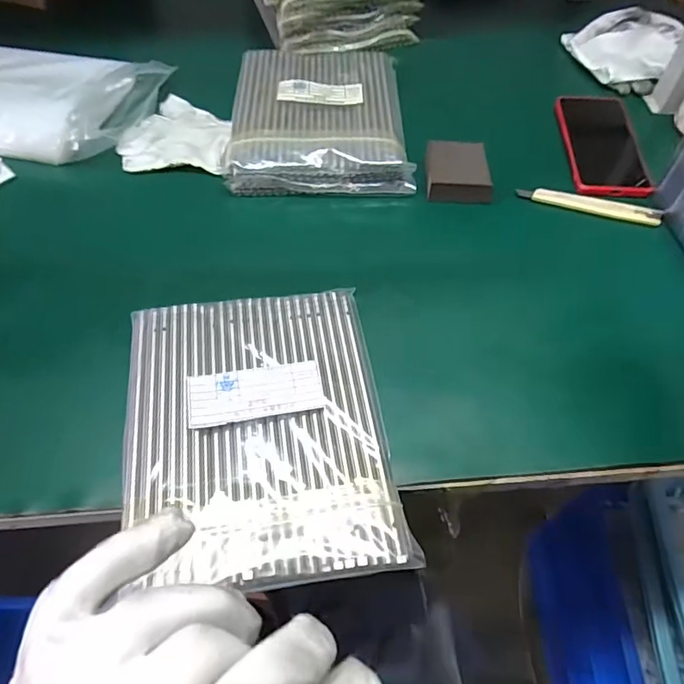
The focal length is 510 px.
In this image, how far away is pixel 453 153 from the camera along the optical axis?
1.733 feet

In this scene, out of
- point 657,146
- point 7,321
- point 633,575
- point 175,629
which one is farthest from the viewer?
point 633,575

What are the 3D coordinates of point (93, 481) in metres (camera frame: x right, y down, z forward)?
(-0.175, 0.098, 0.358)

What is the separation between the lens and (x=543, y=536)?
0.954 meters

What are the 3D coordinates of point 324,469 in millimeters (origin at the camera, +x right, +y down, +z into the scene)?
(-12, 89, 356)

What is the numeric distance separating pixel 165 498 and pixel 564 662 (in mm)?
825

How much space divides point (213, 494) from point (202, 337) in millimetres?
131

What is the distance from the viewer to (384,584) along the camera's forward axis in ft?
1.498

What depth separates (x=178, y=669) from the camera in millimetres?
145

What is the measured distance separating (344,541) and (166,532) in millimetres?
174

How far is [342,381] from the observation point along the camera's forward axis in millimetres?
395

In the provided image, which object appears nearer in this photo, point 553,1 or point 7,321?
point 7,321

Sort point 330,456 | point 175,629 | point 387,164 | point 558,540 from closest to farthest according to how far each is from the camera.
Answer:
point 175,629 → point 330,456 → point 387,164 → point 558,540

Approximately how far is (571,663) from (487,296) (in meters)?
0.702

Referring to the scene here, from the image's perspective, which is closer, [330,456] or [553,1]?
[330,456]

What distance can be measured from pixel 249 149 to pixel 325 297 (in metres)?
0.183

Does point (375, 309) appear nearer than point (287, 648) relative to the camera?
No

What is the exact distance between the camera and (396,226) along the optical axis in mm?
527

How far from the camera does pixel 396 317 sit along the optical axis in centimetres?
44.5

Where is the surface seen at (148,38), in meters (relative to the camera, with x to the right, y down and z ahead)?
(-0.323, -0.507, 0.848)

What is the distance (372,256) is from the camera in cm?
52.2

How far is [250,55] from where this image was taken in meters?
0.608

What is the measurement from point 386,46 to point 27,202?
18.90 inches
